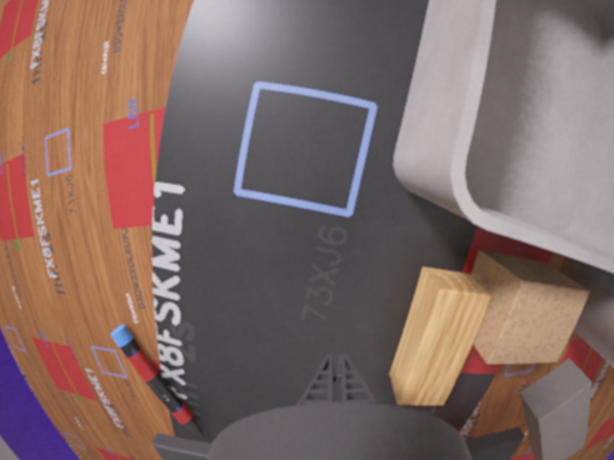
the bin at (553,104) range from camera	0.140 m
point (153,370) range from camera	0.205 m
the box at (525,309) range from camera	0.124 m
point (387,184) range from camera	0.167 m
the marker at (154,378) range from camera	0.203 m
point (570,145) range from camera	0.144 m
